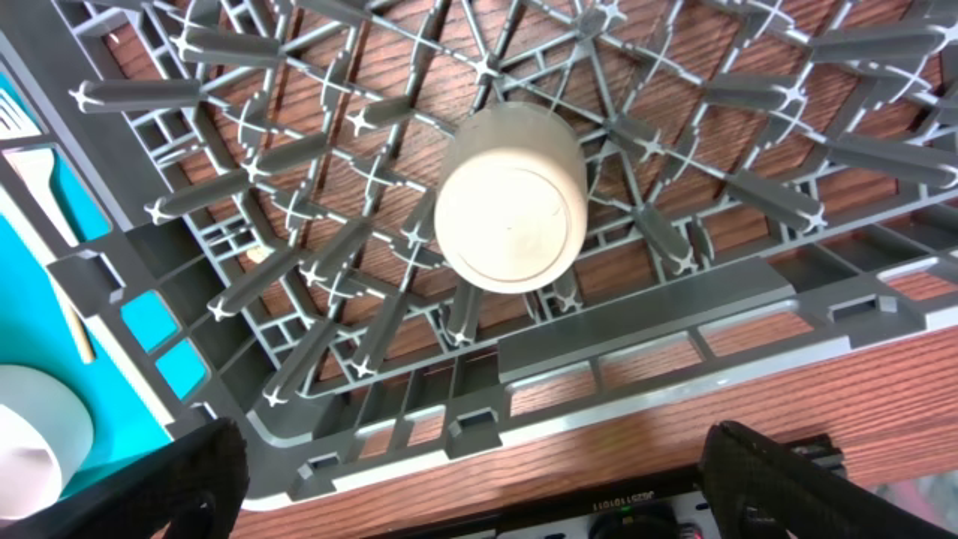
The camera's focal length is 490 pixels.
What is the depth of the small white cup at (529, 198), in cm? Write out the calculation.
True size ≈ 5.3 cm
Edges: (437, 198), (586, 198)
Size in pixels = 586 - 437 = 149 px
Distance from the camera = focal length * true size / size in pixels = 490 * 5.3 / 149 = 17.4 cm
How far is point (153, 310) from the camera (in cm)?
34.1
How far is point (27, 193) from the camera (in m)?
0.218
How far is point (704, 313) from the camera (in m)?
0.252
